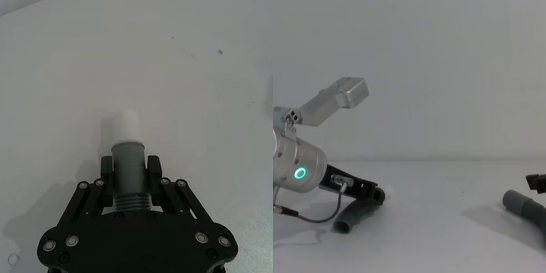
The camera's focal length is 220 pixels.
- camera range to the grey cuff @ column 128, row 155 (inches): 6.3
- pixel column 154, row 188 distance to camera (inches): 5.8
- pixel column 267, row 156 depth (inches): 7.8
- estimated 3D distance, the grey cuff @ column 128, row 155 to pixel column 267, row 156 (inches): 4.8
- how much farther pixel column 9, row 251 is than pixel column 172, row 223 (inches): 1.9
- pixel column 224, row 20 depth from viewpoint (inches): 10.0
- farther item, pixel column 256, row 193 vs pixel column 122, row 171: pixel column 256, row 193
